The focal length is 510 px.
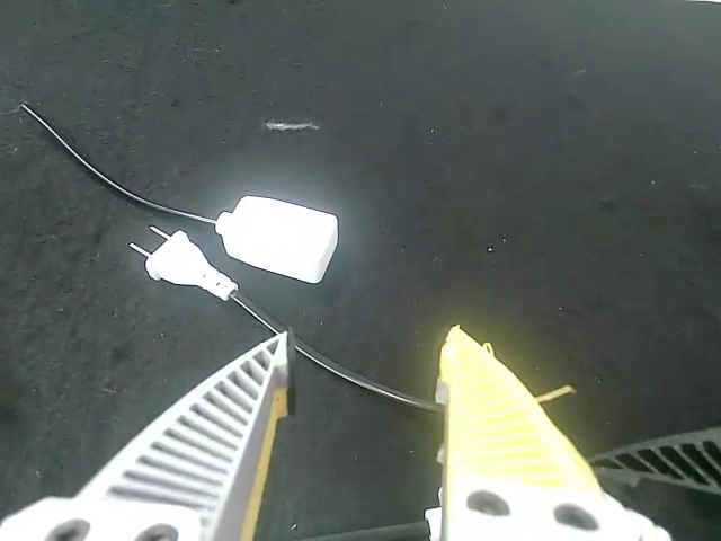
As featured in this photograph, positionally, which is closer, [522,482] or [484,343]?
[522,482]

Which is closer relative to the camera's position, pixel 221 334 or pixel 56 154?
pixel 221 334

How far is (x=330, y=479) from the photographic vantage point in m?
0.199

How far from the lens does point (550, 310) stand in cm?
24.8

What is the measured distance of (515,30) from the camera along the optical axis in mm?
376

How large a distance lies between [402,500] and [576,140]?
23.7cm

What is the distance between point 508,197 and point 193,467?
244 millimetres

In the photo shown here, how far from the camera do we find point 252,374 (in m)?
0.108

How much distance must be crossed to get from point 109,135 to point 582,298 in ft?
0.864

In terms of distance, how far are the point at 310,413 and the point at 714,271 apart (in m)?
0.225

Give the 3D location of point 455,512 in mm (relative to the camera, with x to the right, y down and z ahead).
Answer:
(15, 33, 69)

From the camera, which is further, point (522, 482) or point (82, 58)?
point (82, 58)

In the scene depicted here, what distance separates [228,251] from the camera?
0.795 feet

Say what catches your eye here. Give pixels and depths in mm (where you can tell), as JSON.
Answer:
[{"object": "black cable", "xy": [338, 370]}, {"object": "socket block", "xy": [277, 239], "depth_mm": 232}]

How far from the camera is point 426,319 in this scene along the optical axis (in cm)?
23.9

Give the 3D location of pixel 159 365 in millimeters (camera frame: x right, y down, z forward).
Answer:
(-79, 43, 216)

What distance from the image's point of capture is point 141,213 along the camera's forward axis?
0.257 metres

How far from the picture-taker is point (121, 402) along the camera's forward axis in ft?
0.677
